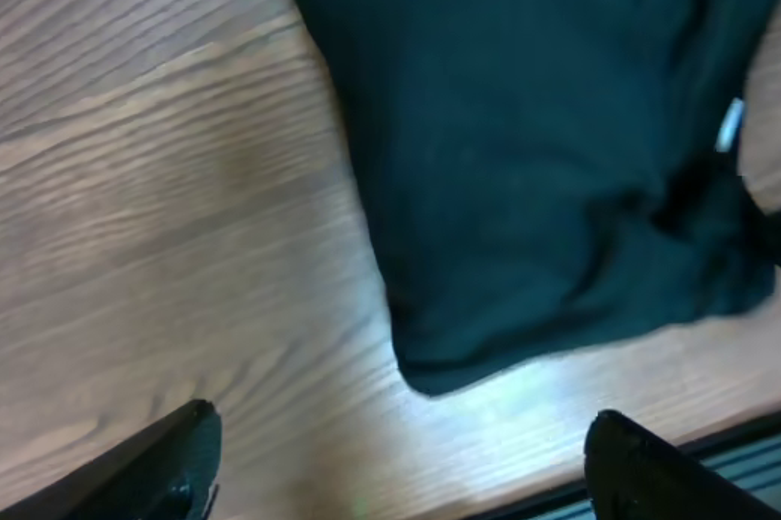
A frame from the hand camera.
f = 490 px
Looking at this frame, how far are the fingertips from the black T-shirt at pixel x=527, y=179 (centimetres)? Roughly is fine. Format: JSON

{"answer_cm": 17}

